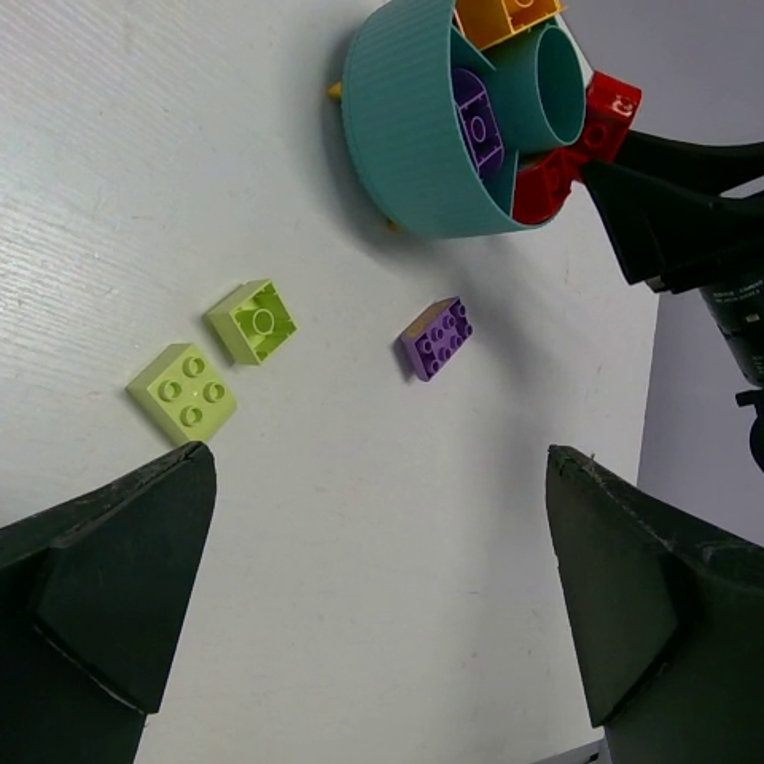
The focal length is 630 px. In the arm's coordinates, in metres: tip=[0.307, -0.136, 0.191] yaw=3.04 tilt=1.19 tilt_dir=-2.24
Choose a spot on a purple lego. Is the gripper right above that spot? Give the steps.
Purple lego: at (441, 327)
Where the gripper would land: (50, 432)
Error right in the image ≈ 0.244 m
Error up in the image ≈ 0.063 m
Image right, in the arm's axes = (cos(yaw), sin(yaw)) = (cos(3.04), sin(3.04)) = (-0.995, 0.101)
Image up, in the arm's axes = (-sin(yaw), cos(yaw)) = (-0.101, -0.995)
Move = error right * image right + error up * image up = 0.244 * (-0.995, 0.101) + 0.063 * (-0.101, -0.995) = (-0.249, -0.038) m
New position = tip + move = (0.307, -0.136) + (-0.249, -0.038) = (0.058, -0.174) m
Length of the move = sqrt((-0.249)^2 + (-0.038)^2) = 0.252 m
Lined up (within 0.02 m)? 0.252 >= 0.02, so no
